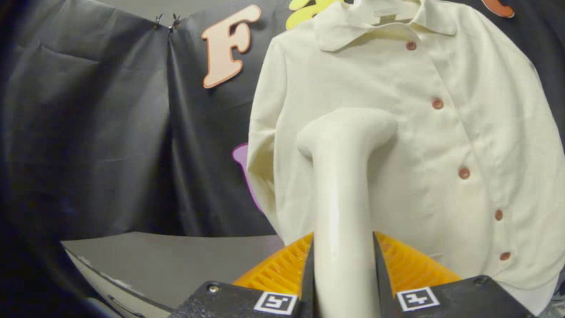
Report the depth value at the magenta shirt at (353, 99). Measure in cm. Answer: magenta shirt not found
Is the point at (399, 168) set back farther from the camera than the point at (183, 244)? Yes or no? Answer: no
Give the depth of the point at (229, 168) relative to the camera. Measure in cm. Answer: 73.1
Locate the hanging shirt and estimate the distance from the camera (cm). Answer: (449, 155), 21.5 cm
